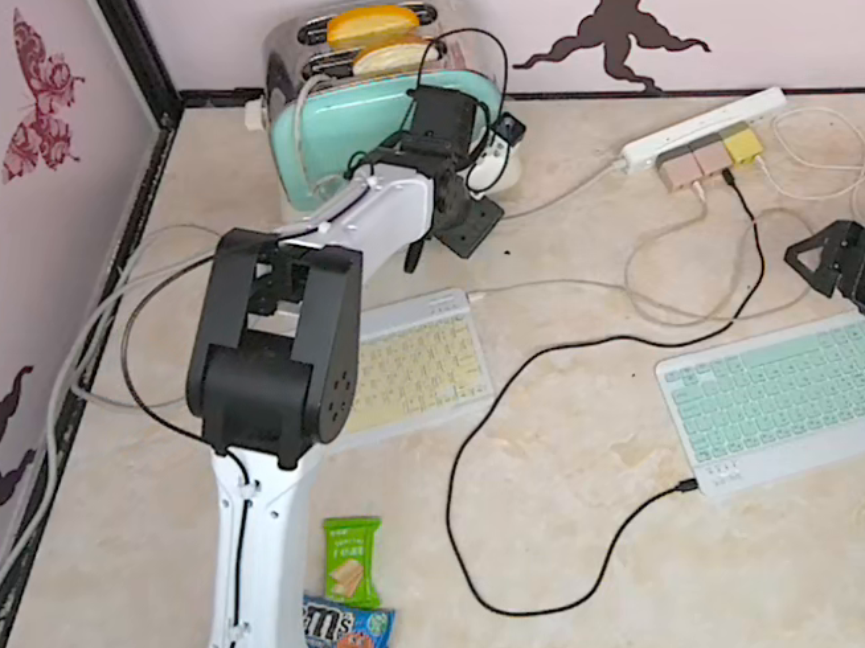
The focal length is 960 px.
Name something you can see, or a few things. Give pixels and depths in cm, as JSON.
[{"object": "black charging cable", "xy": [741, 199], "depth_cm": 113.0}, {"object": "white power strip", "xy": [639, 158], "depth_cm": 113.0}, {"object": "pink charger adapter", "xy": [684, 172], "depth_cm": 113.1}, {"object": "green snack packet", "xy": [352, 549], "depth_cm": 86.0}, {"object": "green wireless keyboard", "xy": [749, 411], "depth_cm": 95.4}, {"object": "yellow bread slice", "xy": [368, 25], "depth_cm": 103.1}]
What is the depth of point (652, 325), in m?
1.02
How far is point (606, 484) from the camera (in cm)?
91.0
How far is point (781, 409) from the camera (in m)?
0.95
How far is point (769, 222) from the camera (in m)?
1.11
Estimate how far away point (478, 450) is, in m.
0.93
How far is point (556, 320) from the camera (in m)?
1.03
